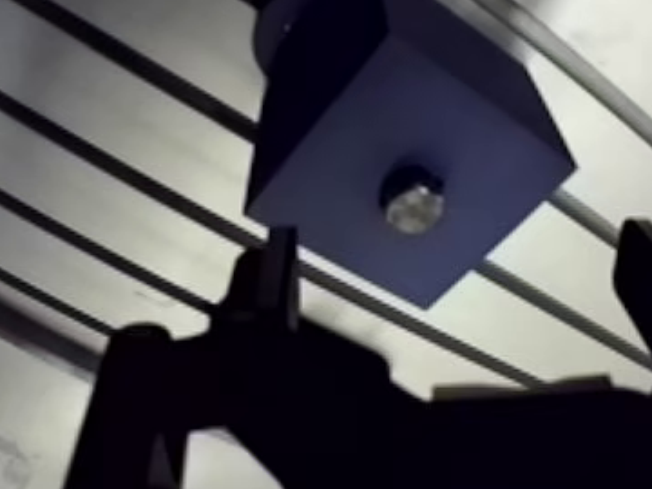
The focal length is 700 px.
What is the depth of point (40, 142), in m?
0.281
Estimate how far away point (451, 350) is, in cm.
35.6
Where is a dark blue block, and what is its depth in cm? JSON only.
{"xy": [399, 93], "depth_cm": 19.0}
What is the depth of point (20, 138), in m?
0.280
